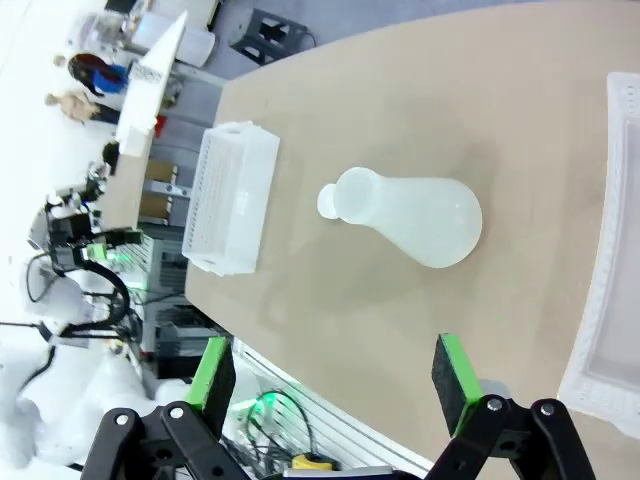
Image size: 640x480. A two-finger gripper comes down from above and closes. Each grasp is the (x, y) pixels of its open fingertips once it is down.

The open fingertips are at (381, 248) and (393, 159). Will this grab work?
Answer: Yes

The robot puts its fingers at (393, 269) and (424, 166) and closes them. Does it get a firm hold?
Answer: No

